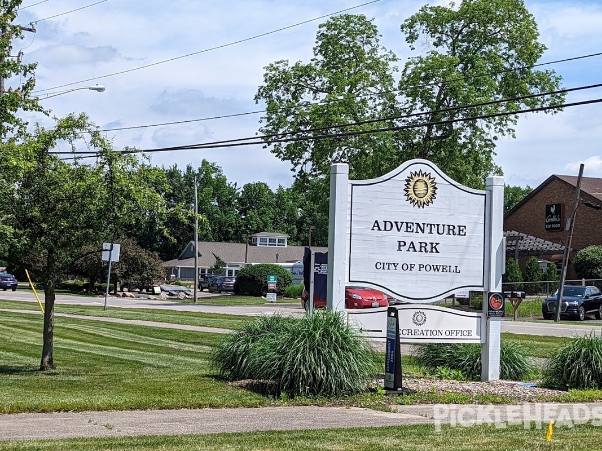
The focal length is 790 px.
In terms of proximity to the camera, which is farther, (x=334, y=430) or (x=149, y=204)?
(x=149, y=204)

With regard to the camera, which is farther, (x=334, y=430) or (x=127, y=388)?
(x=127, y=388)

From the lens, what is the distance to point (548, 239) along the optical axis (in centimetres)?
5860

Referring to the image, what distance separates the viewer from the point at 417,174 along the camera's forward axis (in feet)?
42.5

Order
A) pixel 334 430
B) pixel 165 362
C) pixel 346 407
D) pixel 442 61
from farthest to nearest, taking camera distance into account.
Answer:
pixel 442 61
pixel 165 362
pixel 346 407
pixel 334 430

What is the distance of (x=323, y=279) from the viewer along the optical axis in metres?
21.3

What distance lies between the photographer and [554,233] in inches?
2284

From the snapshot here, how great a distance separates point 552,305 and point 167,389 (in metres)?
29.0

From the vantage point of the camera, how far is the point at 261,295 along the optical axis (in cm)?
6095

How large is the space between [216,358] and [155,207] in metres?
2.74

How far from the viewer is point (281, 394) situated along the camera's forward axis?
10694 millimetres

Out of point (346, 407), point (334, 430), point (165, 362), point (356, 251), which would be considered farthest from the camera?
point (165, 362)

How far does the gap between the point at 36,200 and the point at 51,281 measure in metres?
1.57

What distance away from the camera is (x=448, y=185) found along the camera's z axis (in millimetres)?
13099

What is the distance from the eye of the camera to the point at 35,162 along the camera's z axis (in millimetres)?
12704

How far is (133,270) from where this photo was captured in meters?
59.7

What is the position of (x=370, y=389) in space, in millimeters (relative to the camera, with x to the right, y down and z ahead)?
(995, 2358, 11318)

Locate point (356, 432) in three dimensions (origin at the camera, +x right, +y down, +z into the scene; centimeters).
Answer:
(59, 221, 843)

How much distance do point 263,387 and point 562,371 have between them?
15.6ft

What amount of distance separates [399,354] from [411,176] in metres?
3.17

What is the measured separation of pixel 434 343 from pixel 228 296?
45533 millimetres

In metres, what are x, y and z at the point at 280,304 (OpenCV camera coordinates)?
(-1.27, 4.97, 49.49)
